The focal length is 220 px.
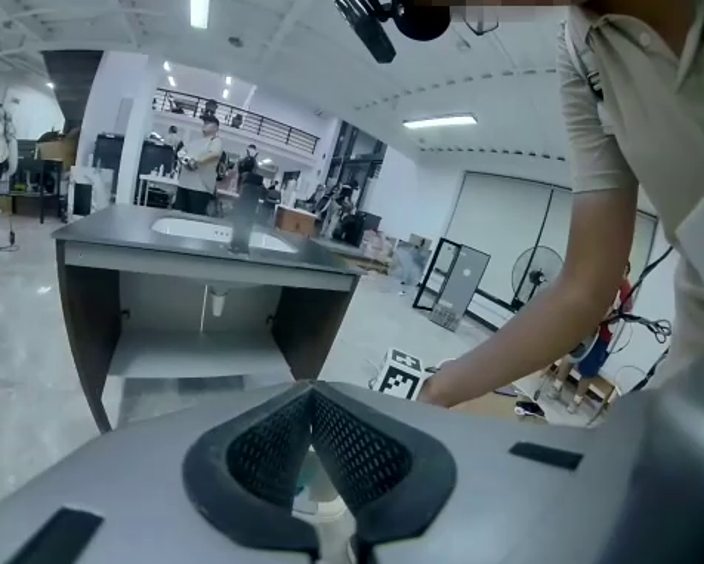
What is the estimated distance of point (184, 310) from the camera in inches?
32.25

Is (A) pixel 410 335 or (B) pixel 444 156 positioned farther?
(B) pixel 444 156

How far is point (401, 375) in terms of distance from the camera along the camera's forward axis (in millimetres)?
357

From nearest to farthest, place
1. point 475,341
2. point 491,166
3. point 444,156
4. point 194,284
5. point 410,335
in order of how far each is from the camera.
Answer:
point 194,284
point 410,335
point 475,341
point 491,166
point 444,156

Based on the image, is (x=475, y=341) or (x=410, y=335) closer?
(x=410, y=335)

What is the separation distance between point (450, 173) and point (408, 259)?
1.924 m

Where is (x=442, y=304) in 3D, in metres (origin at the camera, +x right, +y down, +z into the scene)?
(1.198, 0.294, 2.928)

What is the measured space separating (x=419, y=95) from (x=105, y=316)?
14.271ft

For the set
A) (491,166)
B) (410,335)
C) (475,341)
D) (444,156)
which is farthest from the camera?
(444,156)

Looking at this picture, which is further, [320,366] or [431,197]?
[431,197]

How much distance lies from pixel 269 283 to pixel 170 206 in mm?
3373

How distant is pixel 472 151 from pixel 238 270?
4.856 m

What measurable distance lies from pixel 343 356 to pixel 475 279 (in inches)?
82.45

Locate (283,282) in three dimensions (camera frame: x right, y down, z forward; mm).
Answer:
(-182, 1, 573)

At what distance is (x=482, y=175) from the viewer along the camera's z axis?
146.89 inches

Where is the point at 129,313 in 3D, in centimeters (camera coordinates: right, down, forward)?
(-90.6, 14.6, 64.2)

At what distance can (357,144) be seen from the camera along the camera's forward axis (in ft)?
14.965

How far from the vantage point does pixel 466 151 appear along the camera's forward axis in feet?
12.613

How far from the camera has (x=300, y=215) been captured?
364.8cm

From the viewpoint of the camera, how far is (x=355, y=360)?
145.8 cm

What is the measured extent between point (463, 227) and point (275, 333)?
4.101 m

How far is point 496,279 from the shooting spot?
3.661 meters

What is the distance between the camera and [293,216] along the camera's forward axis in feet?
11.762
